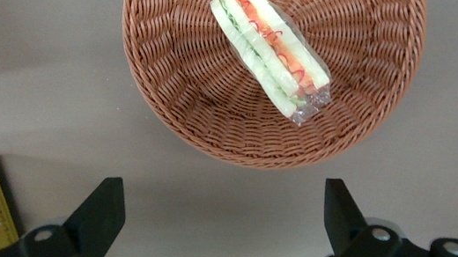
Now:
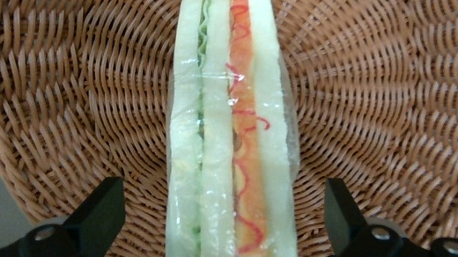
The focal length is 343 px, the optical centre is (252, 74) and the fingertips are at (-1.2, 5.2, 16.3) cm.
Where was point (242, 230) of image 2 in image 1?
[295, 75]
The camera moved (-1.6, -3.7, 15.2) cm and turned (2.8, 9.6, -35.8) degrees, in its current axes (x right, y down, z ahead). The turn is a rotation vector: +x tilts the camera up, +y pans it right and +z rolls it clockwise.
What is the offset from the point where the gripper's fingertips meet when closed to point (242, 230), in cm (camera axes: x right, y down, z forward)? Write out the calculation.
Same point in image 1: (295, 75)
Lens distortion: small
Without the rotation = (295, 75) rotated by (-2.8, -9.6, 35.8) degrees = (227, 98)
Parallax in y = 98 − 230 = -132 px
Pixels from centre = 98 − 74 = 24 px
Depth = (focal length × move down − pixels from centre × move ahead) ÷ parallax = (343 × (-3.7) − 24 × 15.2) ÷ (-132) = (-1269.1 − 364.8) ÷ (-132) = -1633.9 ÷ (-132) = 12.4 cm
Right of the camera = (x − centre x) × depth ÷ focal length = (242 − 252) × 12.4 ÷ 343 = -0.4 cm
Down from the camera = (y − centre y) × depth ÷ focal length = (230 − 74) × 12.4 ÷ 343 = 5.6 cm
Offset = (right, down, depth) − fingertips = (-0.4, 5.6, 12.4) − (-1.2, 5.2, 16.3) = (0.8, 0.4, -3.9) cm
Between the fingers? maybe
